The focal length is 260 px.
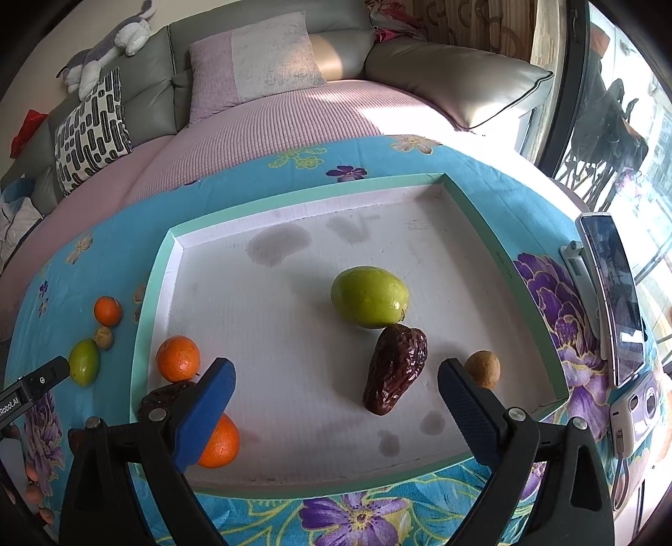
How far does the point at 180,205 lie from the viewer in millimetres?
296

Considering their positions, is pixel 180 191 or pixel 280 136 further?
pixel 280 136

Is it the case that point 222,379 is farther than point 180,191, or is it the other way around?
point 180,191

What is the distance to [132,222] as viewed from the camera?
297mm

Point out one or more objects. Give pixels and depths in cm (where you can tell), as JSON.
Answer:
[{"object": "dark date", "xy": [395, 368], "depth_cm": 13.3}, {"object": "mint-rimmed white tray", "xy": [303, 198], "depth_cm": 22.9}, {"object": "phone", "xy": [615, 300]}, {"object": "longan", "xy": [483, 368], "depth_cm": 13.0}, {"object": "green fruit", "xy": [370, 296], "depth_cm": 15.0}]

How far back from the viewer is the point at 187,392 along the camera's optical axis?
0.079 metres

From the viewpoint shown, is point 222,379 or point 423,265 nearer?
point 222,379

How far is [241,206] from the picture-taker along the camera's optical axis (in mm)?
224

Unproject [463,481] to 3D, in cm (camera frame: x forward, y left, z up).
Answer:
(11.3, -8.0, -12.0)

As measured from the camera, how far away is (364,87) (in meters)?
0.502

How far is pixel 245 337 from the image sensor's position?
181mm

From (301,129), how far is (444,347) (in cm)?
41.2

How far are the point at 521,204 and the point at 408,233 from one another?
162 mm

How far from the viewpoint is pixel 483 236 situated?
0.190 metres

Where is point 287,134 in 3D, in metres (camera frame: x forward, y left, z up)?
(0.380, 0.081, 0.265)

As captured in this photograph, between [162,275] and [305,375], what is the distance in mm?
163

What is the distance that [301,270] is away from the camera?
0.209 m

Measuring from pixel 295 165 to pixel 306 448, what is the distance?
31.4 centimetres
